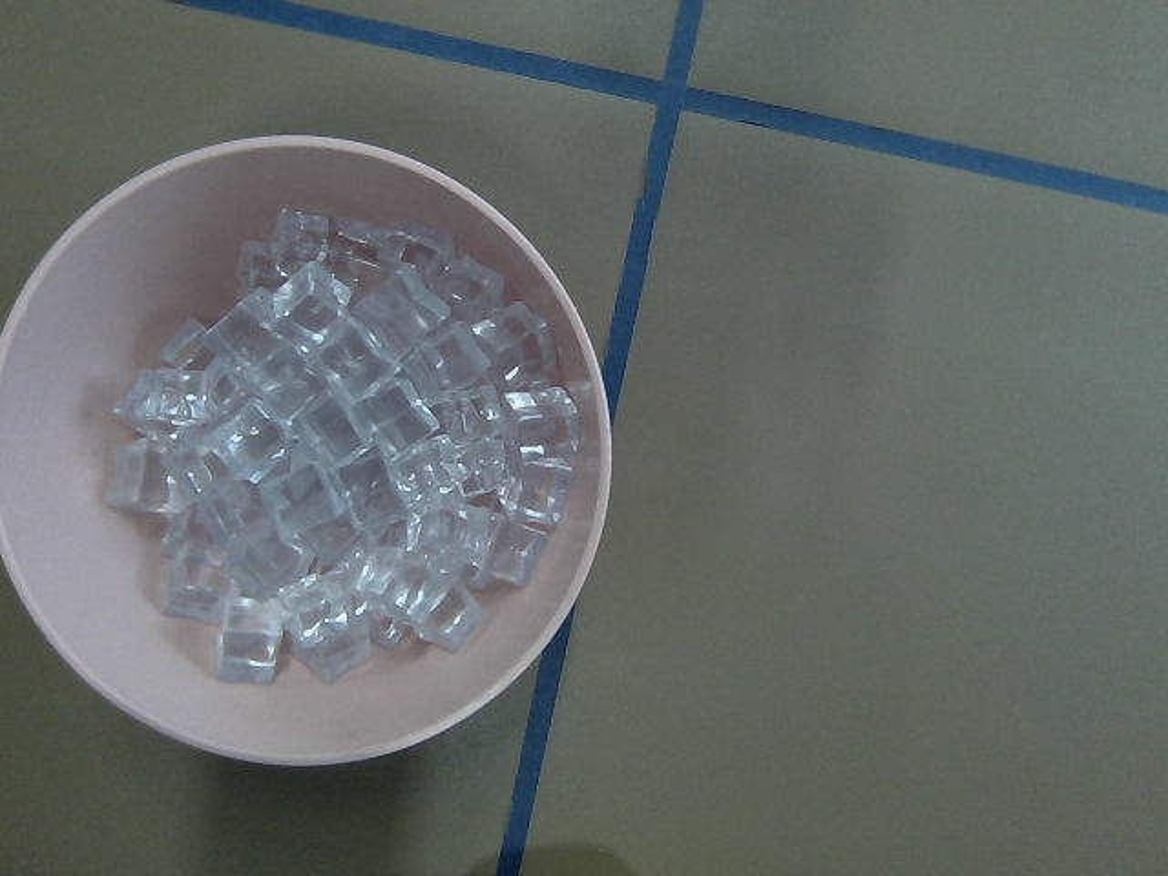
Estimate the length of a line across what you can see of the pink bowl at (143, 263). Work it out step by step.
Actual span ≈ 19.9 cm
Edge pixels: (305, 137), (305, 763)
Apparent span = 763 - 137 = 626 px
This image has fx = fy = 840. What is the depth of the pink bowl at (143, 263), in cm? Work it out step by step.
Distance = focal length × actual span / apparent span = 840 × 19.9 / 626 = 26.7 cm
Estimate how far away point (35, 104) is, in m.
0.359
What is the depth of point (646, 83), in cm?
36.0
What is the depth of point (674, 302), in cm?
36.4
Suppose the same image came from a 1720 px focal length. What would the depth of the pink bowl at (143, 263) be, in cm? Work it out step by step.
Distance = focal length × actual span / apparent span = 1720 × 19.9 / 626 = 54.7 cm
